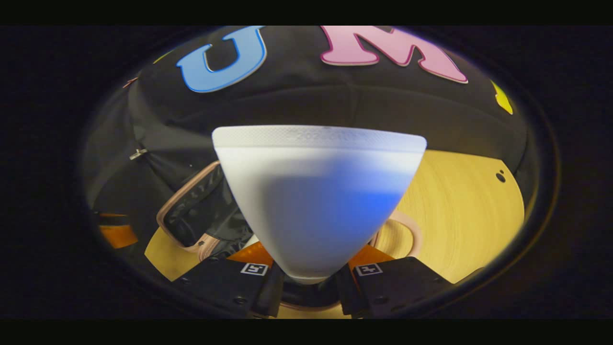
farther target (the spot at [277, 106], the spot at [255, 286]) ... spot at [277, 106]
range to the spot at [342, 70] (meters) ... 0.23
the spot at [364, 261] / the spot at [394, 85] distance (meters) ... 0.36
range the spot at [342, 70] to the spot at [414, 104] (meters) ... 0.19
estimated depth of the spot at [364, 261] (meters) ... 0.08
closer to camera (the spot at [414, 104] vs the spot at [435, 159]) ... spot at [414, 104]
